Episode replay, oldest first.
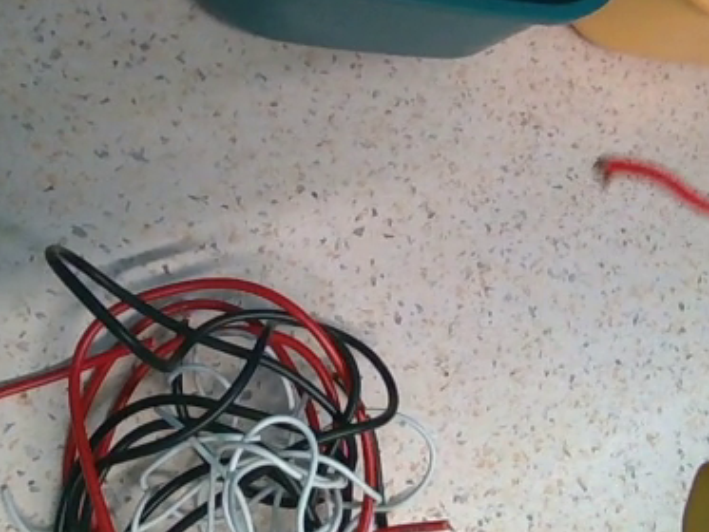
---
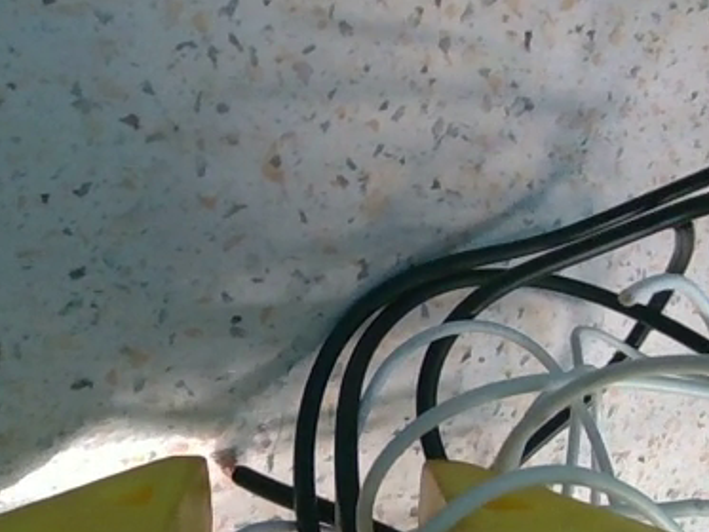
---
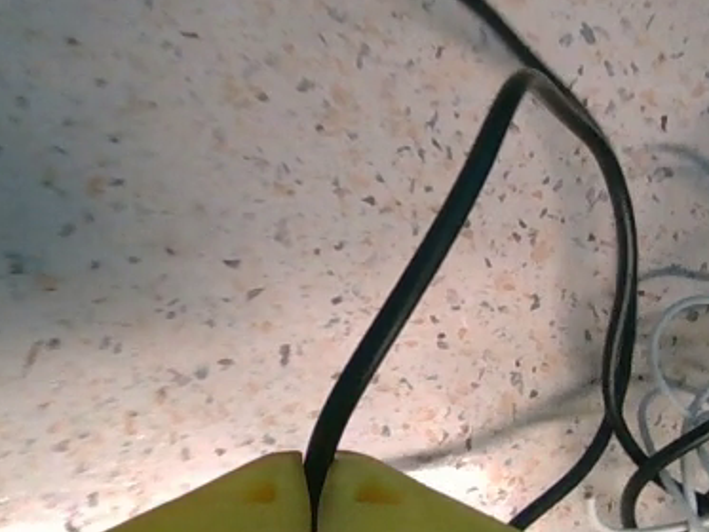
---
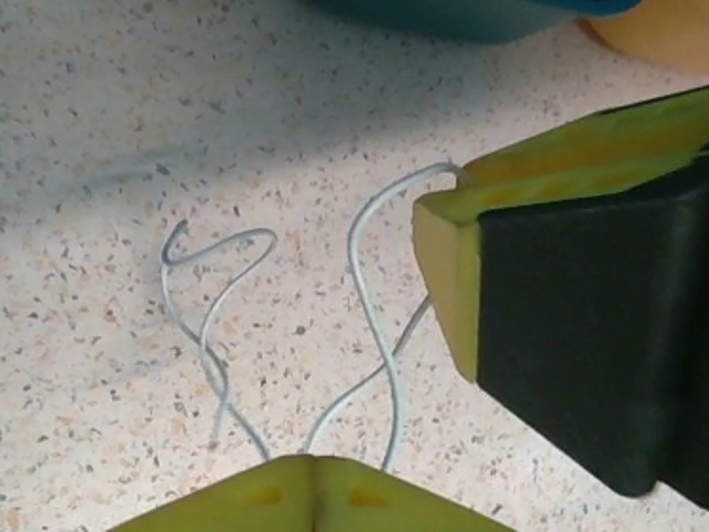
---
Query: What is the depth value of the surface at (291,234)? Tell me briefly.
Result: Depth: 10.5 inches.
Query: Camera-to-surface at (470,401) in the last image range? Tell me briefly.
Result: It's about 11.8 inches away.
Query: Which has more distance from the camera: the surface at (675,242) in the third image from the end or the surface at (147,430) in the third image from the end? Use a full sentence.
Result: The surface at (675,242) in the third image from the end sits farther back.
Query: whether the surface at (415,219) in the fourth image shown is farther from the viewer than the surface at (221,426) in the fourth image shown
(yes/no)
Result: no
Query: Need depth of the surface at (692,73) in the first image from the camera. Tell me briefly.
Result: 14.3 inches or so.
